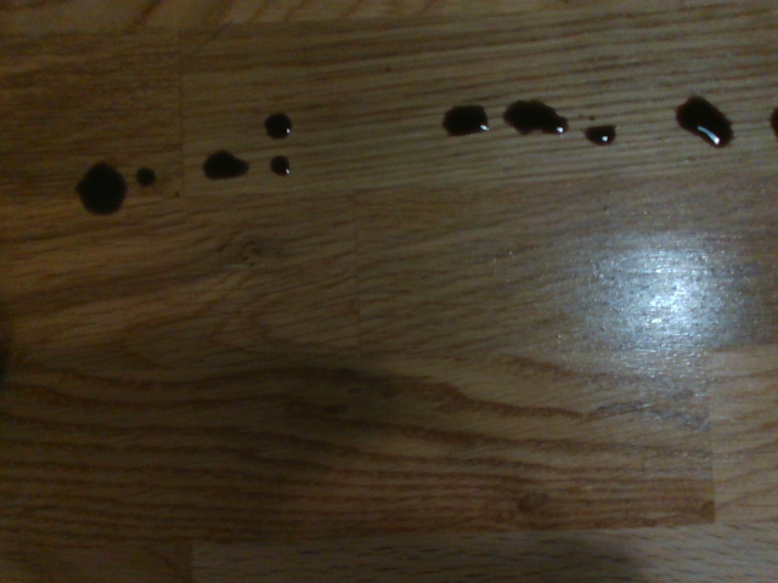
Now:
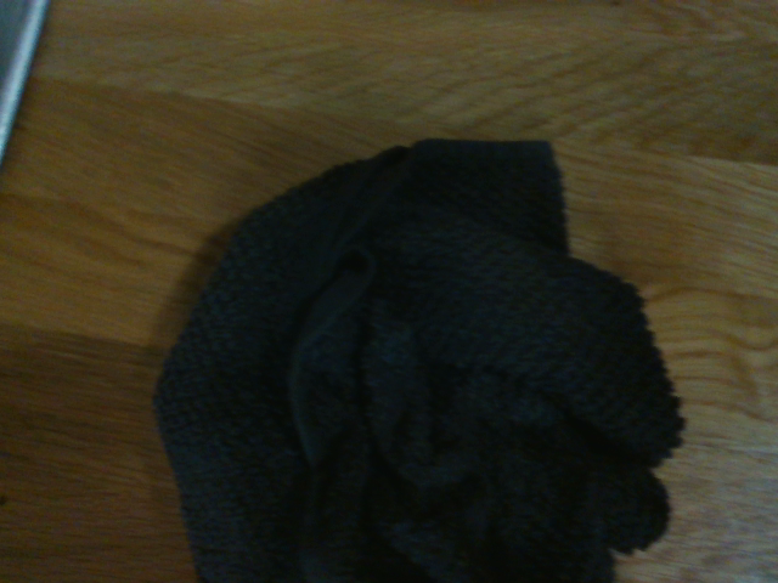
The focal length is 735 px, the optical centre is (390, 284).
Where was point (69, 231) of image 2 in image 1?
out of view
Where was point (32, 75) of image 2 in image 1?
out of view
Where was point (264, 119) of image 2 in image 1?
out of view
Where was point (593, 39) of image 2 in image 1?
out of view
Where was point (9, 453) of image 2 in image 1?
out of view
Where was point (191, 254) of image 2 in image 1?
out of view
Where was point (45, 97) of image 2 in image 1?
out of view
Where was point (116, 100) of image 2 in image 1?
out of view
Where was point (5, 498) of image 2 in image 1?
out of view
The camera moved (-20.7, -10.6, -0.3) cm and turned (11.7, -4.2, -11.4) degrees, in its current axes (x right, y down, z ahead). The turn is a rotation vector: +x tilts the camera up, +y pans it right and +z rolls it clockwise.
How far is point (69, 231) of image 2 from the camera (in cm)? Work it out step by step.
In image 1: out of view, so can't triangulate
Estimated depth ≈ 26.2 cm
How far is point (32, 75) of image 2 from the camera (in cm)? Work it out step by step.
In image 1: out of view, so can't triangulate
Estimated depth ≈ 27.7 cm
